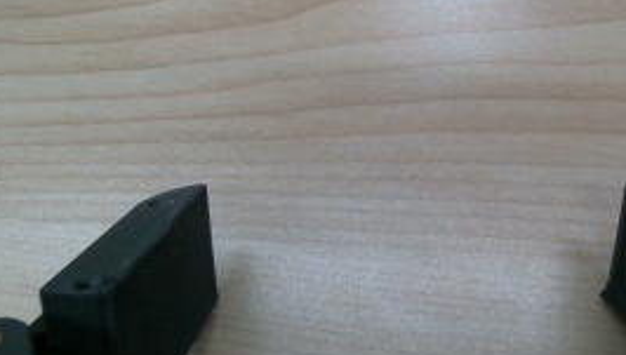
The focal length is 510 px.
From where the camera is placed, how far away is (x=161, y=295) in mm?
76

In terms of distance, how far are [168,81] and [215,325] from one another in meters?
0.066

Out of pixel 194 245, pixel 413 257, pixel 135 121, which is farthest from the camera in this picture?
pixel 135 121

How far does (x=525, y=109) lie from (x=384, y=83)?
3.6cm

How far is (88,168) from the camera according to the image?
126mm

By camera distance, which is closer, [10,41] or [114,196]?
[114,196]

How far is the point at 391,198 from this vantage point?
0.377 feet

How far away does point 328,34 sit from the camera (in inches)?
5.52

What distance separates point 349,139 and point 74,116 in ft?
0.227

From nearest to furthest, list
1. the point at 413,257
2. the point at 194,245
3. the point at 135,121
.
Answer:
the point at 194,245 → the point at 413,257 → the point at 135,121

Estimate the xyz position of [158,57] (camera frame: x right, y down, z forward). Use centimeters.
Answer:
(-4.0, -3.2, 14.1)

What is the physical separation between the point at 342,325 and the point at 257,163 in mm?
43

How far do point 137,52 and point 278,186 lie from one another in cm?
5.8

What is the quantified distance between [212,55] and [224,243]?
0.178 feet

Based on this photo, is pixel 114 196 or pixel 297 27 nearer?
pixel 114 196

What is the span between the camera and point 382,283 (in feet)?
0.347

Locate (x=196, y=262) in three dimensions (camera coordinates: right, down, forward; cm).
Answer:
(-1.9, 1.4, 8.6)

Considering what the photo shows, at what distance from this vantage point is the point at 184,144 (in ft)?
0.417

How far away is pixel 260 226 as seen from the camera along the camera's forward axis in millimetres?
115

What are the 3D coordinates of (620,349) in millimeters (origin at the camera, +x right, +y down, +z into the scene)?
(61, 34, 94)

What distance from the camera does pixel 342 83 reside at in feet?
0.433

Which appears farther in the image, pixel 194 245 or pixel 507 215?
pixel 507 215

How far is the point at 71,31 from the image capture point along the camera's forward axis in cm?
14.8
